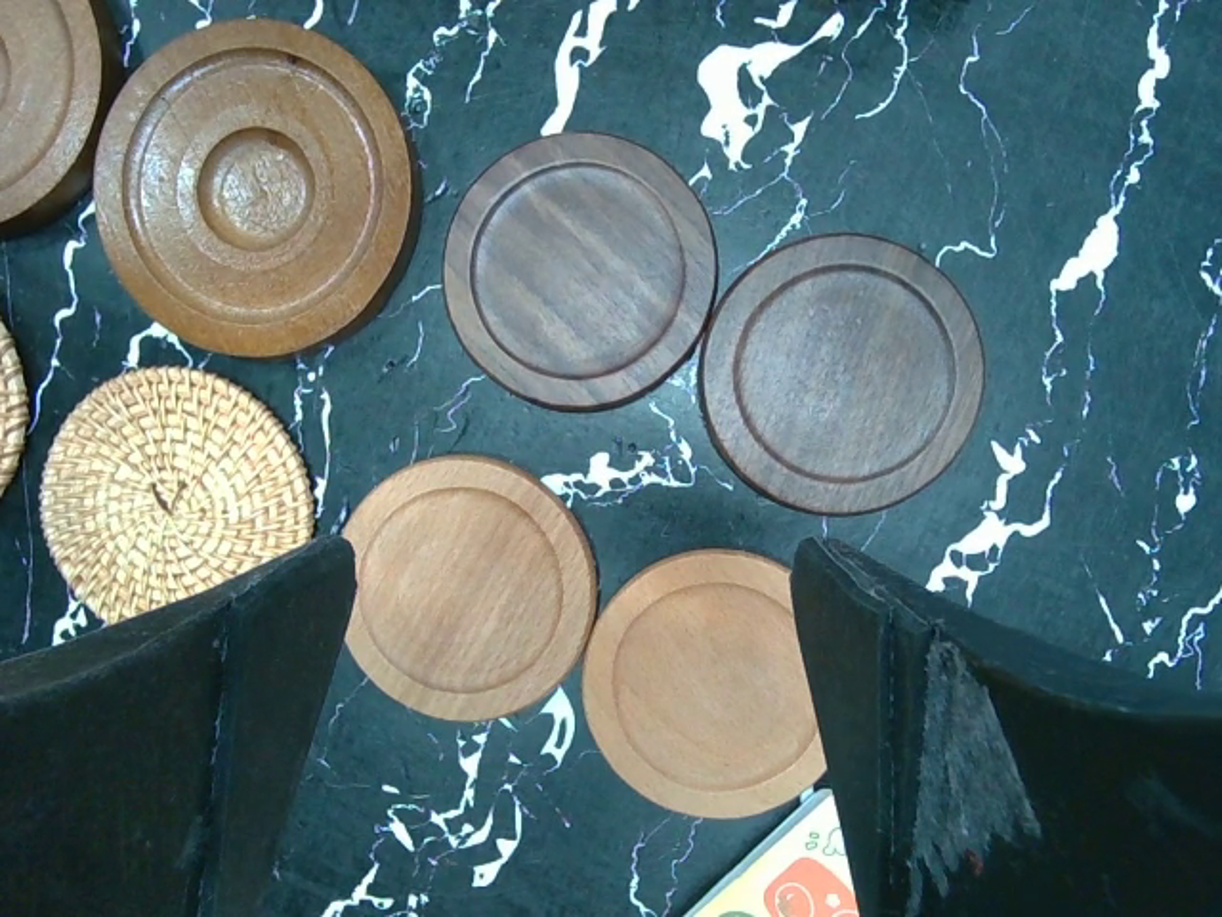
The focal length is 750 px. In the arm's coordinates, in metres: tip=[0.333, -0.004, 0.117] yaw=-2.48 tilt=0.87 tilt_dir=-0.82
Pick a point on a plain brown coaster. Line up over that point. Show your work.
Plain brown coaster: pixel (694, 682)
Spot straight below the gripper: (610, 512)
Gap right in the image: about 0.028 m
Gap up in the image: about -0.056 m
Image right, in the arm's axes = (cos(yaw), sin(yaw)) = (cos(-2.48), sin(-2.48)) = (-0.789, -0.614)
Image up, in the arm's axes = (-sin(yaw), cos(yaw)) = (0.614, -0.789)
Move = gap right * image right + gap up * image up = 0.028 * (-0.789, -0.614) + (-0.056) * (0.614, -0.789) = (-0.056, 0.027) m
New position = tip + move = (0.333, -0.004) + (-0.056, 0.027) = (0.277, 0.023) m
Length of the move = sqrt((-0.056)^2 + 0.027^2) = 0.062 m
Already lined up (within 0.02 m)? 0.062 >= 0.02, so no
